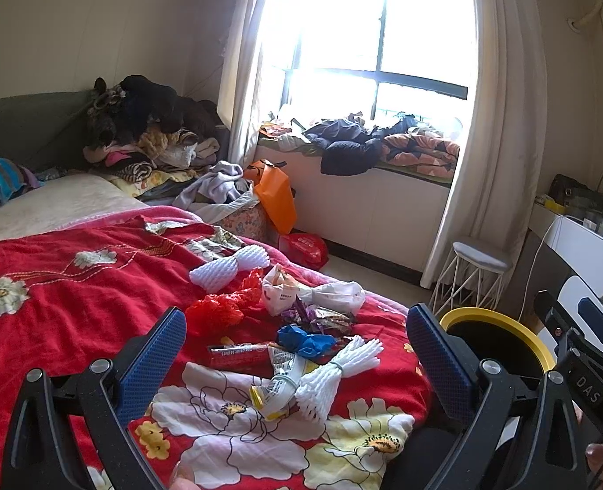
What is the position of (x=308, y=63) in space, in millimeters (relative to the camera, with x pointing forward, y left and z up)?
(2198, -85, 1757)

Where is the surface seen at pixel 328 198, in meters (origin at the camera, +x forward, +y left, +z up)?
(1.758, -0.181, 0.302)

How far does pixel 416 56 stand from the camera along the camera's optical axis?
1.741 m

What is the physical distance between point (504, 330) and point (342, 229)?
4.562 feet

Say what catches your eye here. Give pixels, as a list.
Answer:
- red floral blanket (51, 291)
- white foam fruit net (328, 379)

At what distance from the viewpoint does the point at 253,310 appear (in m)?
0.397

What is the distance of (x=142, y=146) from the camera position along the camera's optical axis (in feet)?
4.562

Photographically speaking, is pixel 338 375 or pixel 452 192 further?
pixel 452 192

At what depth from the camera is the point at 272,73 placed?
196.0 centimetres

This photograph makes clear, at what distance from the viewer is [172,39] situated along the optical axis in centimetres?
179.3

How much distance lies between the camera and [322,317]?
1.157 ft

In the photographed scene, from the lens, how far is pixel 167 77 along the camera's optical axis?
6.422 ft

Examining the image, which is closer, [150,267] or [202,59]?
[150,267]

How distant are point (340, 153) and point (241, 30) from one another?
48.97 inches

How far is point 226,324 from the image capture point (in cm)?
31.7

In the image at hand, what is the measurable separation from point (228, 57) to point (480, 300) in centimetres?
231.1

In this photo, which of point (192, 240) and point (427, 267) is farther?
point (427, 267)

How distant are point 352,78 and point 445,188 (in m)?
1.400
